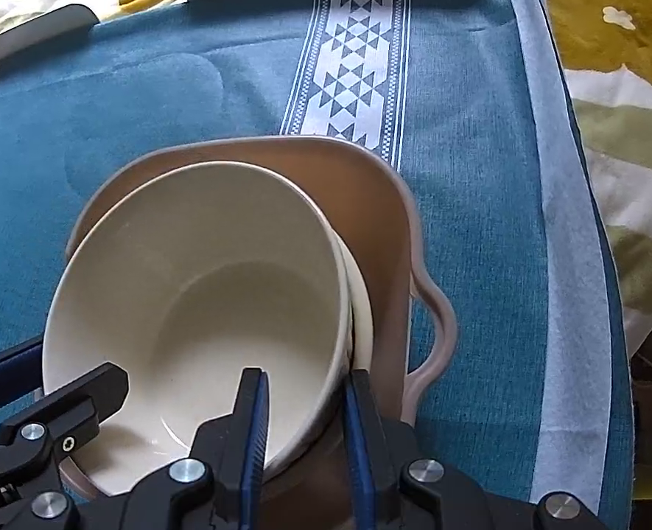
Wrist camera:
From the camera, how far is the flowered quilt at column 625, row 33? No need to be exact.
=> 42 centimetres.
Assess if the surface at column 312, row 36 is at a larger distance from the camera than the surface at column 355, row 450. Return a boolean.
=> True
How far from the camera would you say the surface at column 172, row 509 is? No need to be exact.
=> 6 centimetres.
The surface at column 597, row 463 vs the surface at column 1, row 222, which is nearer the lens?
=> The surface at column 597, row 463.
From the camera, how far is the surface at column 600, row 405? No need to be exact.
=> 14 centimetres.
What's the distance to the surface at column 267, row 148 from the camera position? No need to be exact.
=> 16 centimetres.
